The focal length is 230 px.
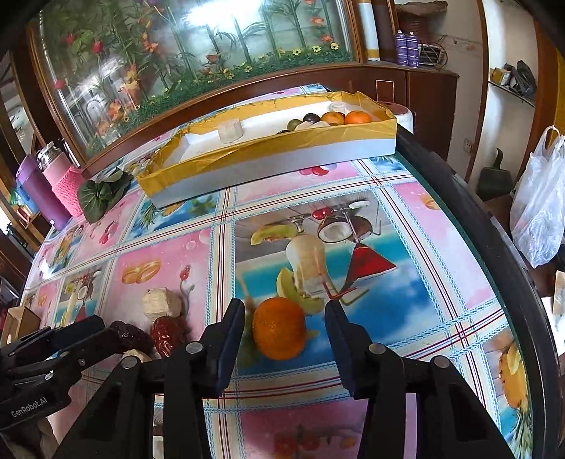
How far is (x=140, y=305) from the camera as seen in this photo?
0.510 feet

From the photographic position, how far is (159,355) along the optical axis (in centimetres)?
12.3

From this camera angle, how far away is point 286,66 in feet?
3.184

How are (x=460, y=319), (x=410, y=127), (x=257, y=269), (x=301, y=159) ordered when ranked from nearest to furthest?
(x=460, y=319), (x=257, y=269), (x=301, y=159), (x=410, y=127)

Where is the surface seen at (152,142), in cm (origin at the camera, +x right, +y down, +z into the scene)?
(-30.1, -20.9, 43.4)

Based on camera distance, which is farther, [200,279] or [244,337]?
[200,279]

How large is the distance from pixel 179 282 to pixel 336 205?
5.60 inches

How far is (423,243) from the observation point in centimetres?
13.8

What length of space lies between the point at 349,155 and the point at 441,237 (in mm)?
124

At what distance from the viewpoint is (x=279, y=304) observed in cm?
10.6

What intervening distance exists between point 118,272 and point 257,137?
260mm

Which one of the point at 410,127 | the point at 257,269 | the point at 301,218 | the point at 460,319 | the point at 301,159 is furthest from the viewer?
the point at 410,127

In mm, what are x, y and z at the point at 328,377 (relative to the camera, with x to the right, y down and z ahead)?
(24, 77, 97)

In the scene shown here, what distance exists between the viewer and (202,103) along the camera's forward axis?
97.6 centimetres

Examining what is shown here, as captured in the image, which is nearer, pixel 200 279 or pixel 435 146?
pixel 200 279

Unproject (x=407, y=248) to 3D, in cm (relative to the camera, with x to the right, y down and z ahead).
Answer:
(8.7, 1.2, 13.9)

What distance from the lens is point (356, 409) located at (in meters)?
0.082

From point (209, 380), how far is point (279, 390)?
5.7cm

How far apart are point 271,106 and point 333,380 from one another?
14.64 inches

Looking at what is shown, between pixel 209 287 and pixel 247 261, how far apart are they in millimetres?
34

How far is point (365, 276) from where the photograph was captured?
133mm

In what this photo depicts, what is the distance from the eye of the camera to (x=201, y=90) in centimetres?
99.2

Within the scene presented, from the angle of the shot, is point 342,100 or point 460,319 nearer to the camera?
point 460,319
